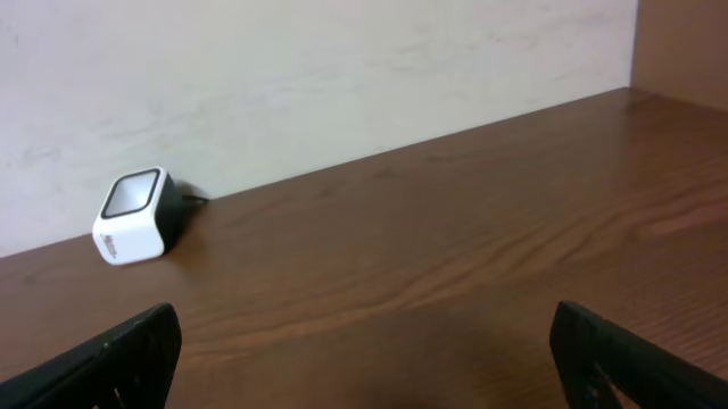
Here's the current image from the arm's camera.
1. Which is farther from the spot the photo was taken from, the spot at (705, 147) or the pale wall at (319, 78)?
the pale wall at (319, 78)
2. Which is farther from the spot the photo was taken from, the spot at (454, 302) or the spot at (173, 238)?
the spot at (173, 238)
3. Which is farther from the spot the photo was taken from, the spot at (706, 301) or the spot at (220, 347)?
the spot at (220, 347)
